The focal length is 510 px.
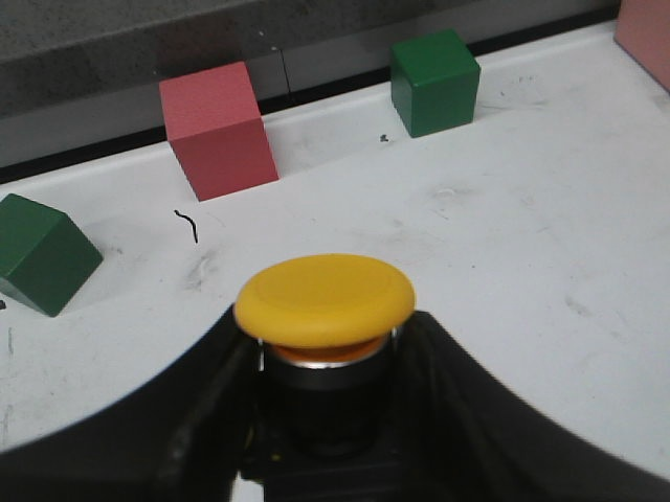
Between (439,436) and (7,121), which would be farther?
(7,121)

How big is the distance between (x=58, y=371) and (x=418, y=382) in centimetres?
27.1

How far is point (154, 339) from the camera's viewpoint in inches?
12.02

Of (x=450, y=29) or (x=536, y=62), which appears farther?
(x=536, y=62)

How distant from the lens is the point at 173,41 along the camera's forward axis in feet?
1.128

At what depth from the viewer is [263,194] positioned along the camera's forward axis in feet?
1.193

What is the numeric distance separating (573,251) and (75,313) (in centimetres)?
30.8

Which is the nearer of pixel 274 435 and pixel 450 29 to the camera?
pixel 274 435

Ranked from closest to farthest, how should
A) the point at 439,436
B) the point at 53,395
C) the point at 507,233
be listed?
the point at 439,436 < the point at 53,395 < the point at 507,233

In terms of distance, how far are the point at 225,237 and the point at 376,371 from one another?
256 millimetres

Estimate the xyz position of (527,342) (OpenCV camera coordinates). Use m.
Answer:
(0.105, 0.063, 0.284)

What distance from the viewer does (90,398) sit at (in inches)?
11.30

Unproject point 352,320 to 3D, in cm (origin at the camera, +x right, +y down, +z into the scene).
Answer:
(0.3, 1.8, 9.8)

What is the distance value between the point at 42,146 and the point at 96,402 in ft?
0.681

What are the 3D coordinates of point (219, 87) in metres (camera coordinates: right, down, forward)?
(-0.077, -0.093, 0.340)

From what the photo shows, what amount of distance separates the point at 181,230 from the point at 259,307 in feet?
0.866

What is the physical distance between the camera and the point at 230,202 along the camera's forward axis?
0.362 metres

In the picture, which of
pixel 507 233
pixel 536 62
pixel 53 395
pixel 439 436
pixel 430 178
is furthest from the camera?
pixel 536 62

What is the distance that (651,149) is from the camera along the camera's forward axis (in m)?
0.355

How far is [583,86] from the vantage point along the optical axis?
1.297 ft

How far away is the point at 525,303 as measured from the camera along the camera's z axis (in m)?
0.298

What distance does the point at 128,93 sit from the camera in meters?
0.370

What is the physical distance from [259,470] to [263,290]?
35 millimetres
